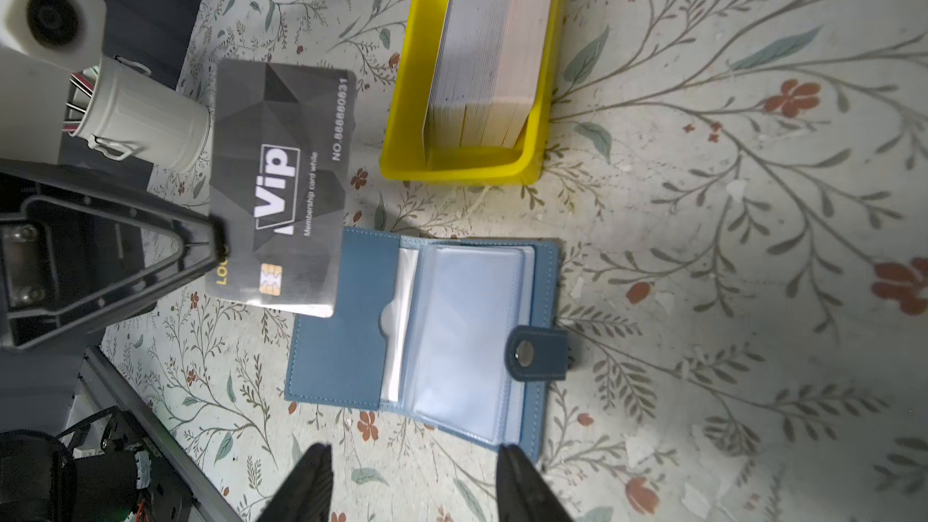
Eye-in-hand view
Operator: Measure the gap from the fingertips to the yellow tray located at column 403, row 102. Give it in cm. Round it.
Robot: ~20 cm.
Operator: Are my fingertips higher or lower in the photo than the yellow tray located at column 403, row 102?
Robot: Lower.
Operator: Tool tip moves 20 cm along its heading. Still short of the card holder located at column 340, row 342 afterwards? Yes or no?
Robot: No.
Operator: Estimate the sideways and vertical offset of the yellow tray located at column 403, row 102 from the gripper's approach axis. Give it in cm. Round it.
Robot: 1 cm to the left, then 6 cm up.
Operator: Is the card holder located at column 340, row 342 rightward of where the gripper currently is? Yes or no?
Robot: No.
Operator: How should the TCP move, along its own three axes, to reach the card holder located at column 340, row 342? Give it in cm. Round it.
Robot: 5 cm to the left, then 6 cm down, then 12 cm forward.
